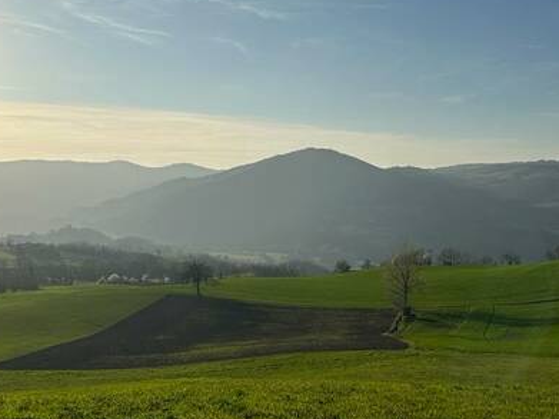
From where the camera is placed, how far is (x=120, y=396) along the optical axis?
21.2 meters

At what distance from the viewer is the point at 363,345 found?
229 ft

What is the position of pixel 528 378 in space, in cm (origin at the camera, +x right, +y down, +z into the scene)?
(1476, 1004, 3946)

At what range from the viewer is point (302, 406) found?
19.8 m

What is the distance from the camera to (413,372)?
40.6 m

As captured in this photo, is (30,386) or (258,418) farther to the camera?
(30,386)

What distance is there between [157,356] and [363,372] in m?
34.2

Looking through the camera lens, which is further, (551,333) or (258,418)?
(551,333)

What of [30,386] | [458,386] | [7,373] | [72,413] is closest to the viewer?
[72,413]

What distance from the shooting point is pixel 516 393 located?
2383 cm

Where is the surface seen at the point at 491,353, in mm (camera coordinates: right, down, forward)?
(18755, 12848, 58756)

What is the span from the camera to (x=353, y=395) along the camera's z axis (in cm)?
2203

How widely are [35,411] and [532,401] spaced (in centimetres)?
1609

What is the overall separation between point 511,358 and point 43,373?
3971cm

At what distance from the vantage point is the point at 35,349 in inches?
2908

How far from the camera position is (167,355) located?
70.6 m

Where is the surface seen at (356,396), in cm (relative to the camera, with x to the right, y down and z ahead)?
(254, 622, 2172)

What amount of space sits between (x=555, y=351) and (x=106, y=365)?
1687 inches

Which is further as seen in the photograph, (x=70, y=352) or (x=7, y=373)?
(x=70, y=352)

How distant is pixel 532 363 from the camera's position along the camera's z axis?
4966 centimetres

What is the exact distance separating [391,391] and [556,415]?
556 cm

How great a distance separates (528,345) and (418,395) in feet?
153

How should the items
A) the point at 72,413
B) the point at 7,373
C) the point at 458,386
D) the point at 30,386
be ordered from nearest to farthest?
the point at 72,413
the point at 458,386
the point at 30,386
the point at 7,373
